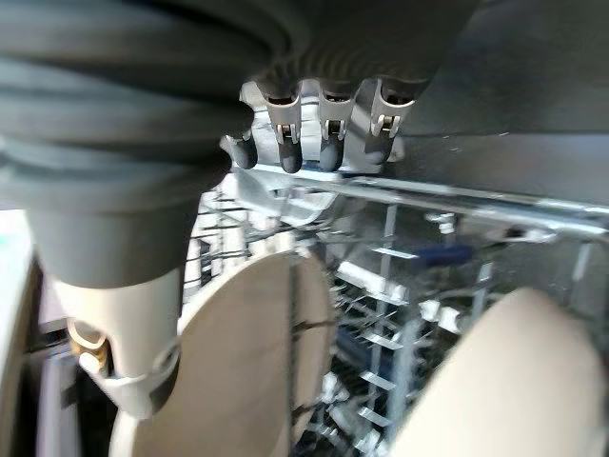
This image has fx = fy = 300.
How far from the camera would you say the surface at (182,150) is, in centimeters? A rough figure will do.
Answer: 5 centimeters
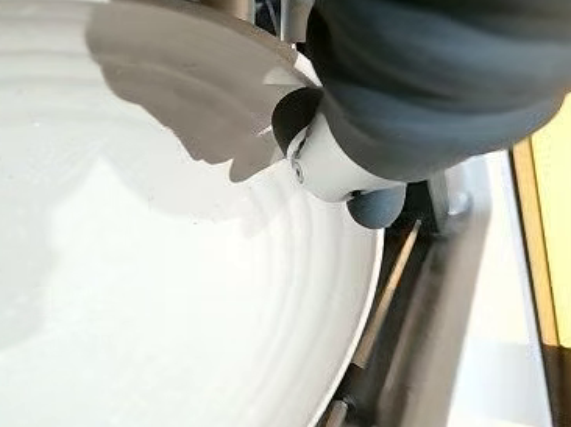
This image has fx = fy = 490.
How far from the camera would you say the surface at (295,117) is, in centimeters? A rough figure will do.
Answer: 11 centimeters
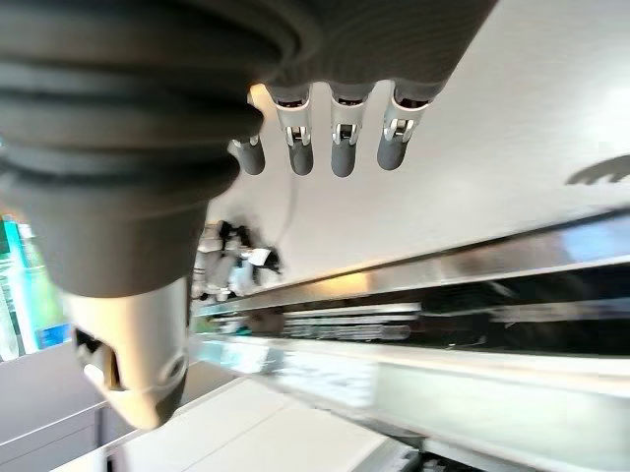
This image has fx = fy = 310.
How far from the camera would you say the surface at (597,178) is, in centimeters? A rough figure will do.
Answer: 11 centimeters
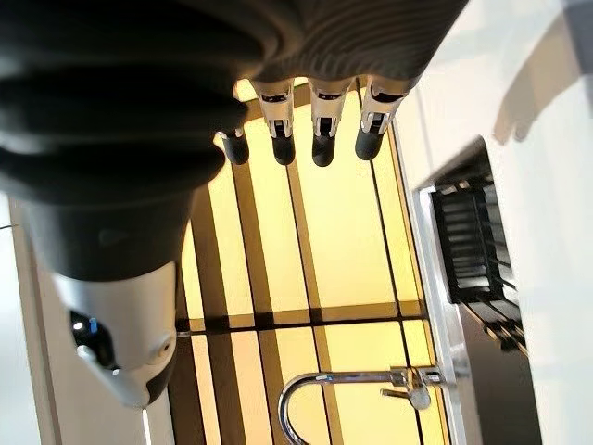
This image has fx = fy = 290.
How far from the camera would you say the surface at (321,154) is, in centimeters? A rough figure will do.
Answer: 17 centimeters
